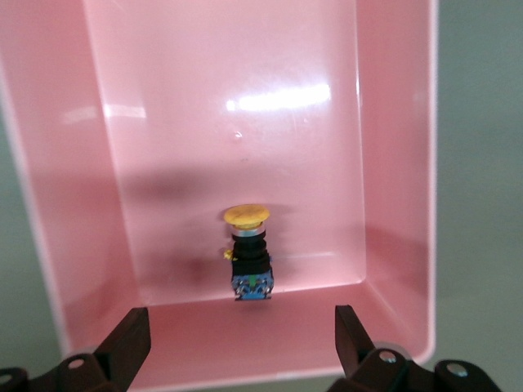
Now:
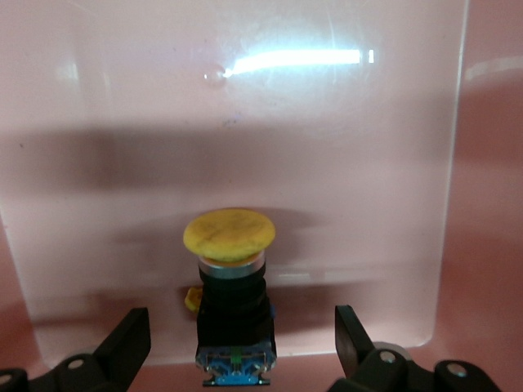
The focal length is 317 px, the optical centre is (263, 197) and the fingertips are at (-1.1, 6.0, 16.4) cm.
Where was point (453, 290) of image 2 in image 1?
[373, 252]
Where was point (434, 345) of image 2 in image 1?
[367, 282]
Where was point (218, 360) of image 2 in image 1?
[243, 284]
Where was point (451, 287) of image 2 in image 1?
[372, 251]
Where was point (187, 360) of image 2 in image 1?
[224, 295]
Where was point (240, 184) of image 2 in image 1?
[250, 192]
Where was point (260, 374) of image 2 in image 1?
[265, 292]
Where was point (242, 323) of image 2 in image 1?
[255, 262]
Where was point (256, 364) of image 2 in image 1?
[263, 286]
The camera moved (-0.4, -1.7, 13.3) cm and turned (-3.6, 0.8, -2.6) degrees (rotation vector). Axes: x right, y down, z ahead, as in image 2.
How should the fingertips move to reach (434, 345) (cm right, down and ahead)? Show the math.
Same point in image 1: (367, 282)
Lens distortion: small
Without the rotation = (367, 282) rotated by (3.6, -0.8, 2.6) degrees = (357, 265)
Disparity in y = 265 - 345 = -80 px
Pixels from centre = 265 - 197 = 68 px
Depth = (focal length × move down - pixels from centre × move ahead) / disparity = (317 × (-1.7) - 68 × 13.3) / (-80) = (-538.9 - 904.4) / (-80) = -1443.3 / (-80) = 18.0 cm
Right of the camera = (x - centre x) × depth / focal length = (434 - 263) × 18.0 / 317 = 9.7 cm
Down from the camera = (y - centre y) × depth / focal length = (345 - 197) × 18.0 / 317 = 8.4 cm
Offset = (right, down, depth) - fingertips = (9.7, 8.4, 18.0) - (-1.1, 6.0, 16.4) = (10.8, 2.4, 1.6) cm
Between the fingers? no
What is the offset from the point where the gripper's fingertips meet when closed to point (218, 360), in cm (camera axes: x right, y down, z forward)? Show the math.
Same point in image 1: (243, 284)
Lens distortion: small
Without the rotation = (243, 284) rotated by (3.6, -0.8, 2.6) degrees = (235, 262)
Disparity in y = 262 - 360 = -98 px
Pixels from centre = 262 - 197 = 65 px
Depth = (focal length × move down - pixels from centre × move ahead) / disparity = (317 × (-1.7) - 65 × 13.3) / (-98) = (-538.9 - 864.5) / (-98) = -1403.4 / (-98) = 14.3 cm
Right of the camera = (x - centre x) × depth / focal length = (218 - 263) × 14.3 / 317 = -2.0 cm
Down from the camera = (y - centre y) × depth / focal length = (360 - 197) × 14.3 / 317 = 7.4 cm
Offset = (right, down, depth) - fingertips = (-2.0, 7.4, 14.3) - (-1.1, 6.0, 16.4) = (-0.9, 1.4, -2.1) cm
Between the fingers? maybe
